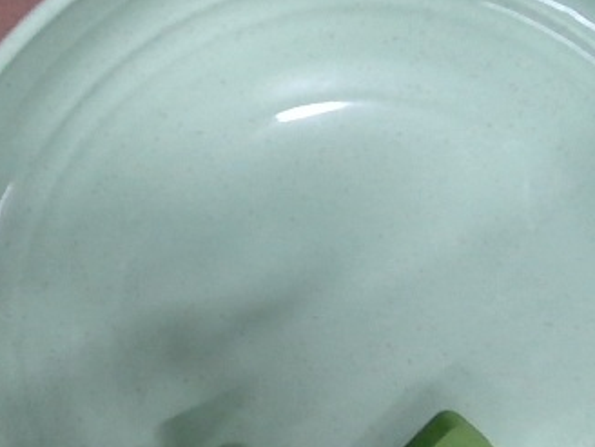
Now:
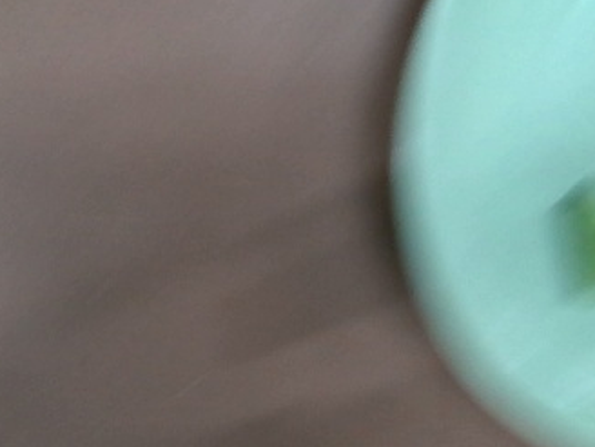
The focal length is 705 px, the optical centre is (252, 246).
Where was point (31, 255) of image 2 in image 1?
out of view
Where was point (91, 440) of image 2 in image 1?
out of view
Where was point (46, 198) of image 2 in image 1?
out of view
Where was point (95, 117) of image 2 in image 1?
out of view
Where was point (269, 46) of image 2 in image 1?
out of view
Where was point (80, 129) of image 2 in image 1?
out of view
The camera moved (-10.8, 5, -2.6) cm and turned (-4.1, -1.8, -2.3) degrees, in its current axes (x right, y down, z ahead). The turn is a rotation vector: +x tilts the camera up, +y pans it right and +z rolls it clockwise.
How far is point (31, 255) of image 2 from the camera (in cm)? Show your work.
Match in image 1: out of view, so can't triangulate
Depth by eye ≈ 20.9 cm
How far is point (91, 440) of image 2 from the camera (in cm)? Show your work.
Match in image 1: out of view, so can't triangulate
Depth by eye ≈ 22.6 cm
